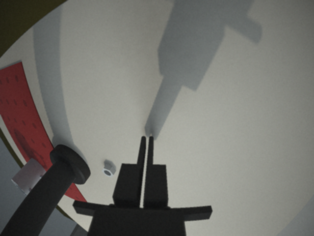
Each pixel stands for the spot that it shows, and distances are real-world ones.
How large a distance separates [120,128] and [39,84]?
151mm

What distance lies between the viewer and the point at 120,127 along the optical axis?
7.59 inches

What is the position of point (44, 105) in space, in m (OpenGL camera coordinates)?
(-0.185, 0.021, -0.220)

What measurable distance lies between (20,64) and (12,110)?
0.153m

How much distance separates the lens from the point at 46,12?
2.917 ft

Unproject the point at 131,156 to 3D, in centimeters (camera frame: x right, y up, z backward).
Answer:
(-3.4, -5.2, -21.5)

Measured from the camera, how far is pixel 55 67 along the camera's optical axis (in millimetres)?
174

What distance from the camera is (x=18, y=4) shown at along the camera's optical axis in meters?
0.879

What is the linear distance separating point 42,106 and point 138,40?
204 millimetres

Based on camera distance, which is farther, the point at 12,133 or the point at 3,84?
the point at 12,133

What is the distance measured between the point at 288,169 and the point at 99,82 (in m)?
0.257

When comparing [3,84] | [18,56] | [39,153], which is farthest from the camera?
[39,153]

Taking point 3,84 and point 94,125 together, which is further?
point 3,84

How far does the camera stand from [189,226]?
297 mm

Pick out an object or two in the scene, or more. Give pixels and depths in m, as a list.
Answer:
- nut (110, 169): 0.235 m
- mug (28, 176): 0.319 m

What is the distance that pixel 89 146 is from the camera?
234 millimetres

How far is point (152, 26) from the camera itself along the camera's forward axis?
12.3 centimetres

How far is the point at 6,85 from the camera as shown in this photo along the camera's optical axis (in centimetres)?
23.3
